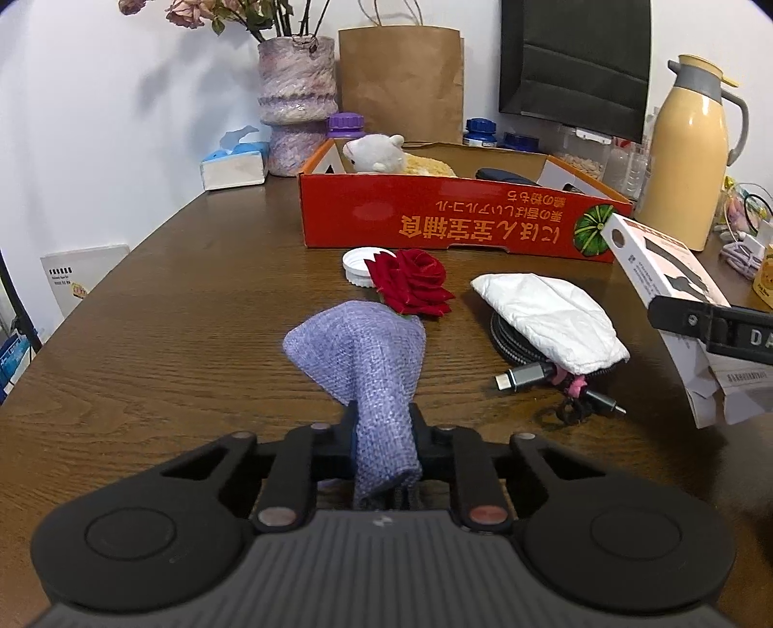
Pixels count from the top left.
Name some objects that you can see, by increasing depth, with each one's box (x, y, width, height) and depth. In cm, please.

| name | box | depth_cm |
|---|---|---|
| white cloth | [471, 273, 159, 102] | 19.2 |
| black coiled cable | [490, 312, 134, 112] | 19.7 |
| red rose | [365, 249, 89, 67] | 22.8 |
| white round lid | [342, 247, 53, 30] | 26.3 |
| red cardboard box | [300, 140, 331, 122] | 29.3 |
| white plush toy | [343, 134, 113, 43] | 33.4 |
| marbled vase | [258, 36, 80, 140] | 43.9 |
| brown paper bag | [339, 16, 124, 127] | 47.8 |

